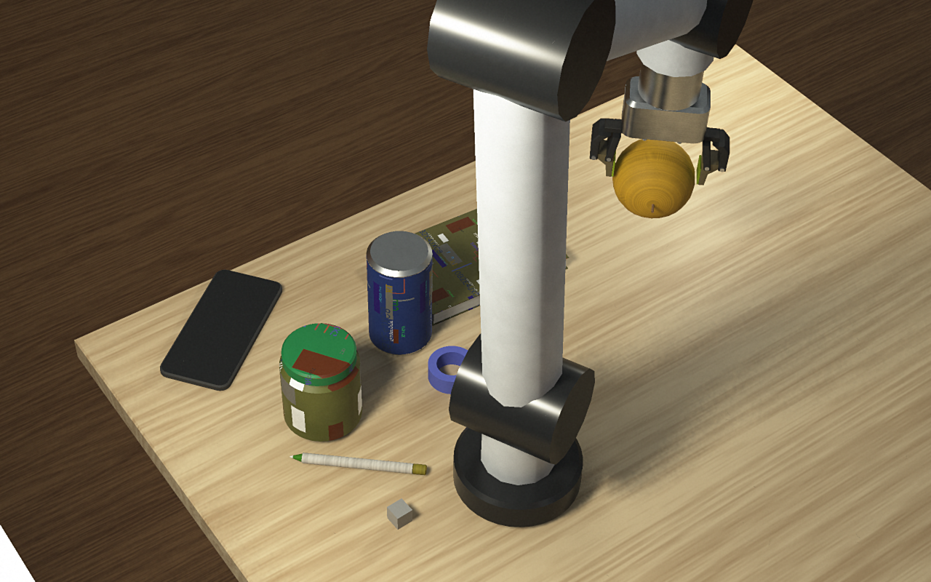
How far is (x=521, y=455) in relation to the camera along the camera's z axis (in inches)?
58.40

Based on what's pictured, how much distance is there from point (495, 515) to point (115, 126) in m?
1.739

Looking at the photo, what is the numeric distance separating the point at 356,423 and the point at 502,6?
0.605 metres

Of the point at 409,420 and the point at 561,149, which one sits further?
the point at 409,420

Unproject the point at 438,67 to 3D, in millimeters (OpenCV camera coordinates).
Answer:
(-19, -159, 1145)

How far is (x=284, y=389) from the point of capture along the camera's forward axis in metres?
1.558

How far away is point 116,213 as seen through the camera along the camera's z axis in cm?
285.6

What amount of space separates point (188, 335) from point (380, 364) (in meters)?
0.202

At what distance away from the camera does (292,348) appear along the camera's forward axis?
5.077 ft

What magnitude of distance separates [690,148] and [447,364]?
0.454 metres

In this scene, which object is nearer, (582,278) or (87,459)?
(582,278)

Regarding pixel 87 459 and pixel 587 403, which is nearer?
pixel 587 403

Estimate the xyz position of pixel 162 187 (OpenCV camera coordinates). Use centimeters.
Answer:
(-54.6, -18.7, 290.7)

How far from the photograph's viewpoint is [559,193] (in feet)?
4.067

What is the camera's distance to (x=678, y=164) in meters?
1.598

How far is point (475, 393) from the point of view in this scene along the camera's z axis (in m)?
1.447

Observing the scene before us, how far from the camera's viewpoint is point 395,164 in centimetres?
296.3
